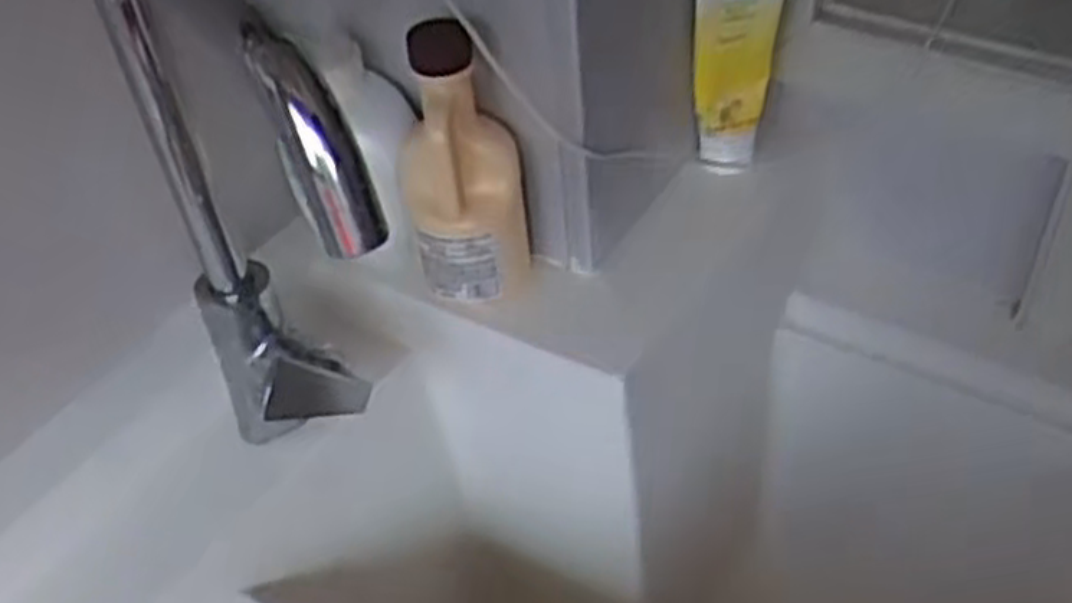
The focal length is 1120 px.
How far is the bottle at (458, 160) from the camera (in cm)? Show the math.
Edge pixels: (441, 17), (476, 305)
True span ≈ 16.9 cm
Span in pixels = √((476 - 441)² + (305 - 17)²) = 290 px
Distance from the camera = focal length × true span / span in pixels = 1120 × 16.9 / 290 = 65.3 cm
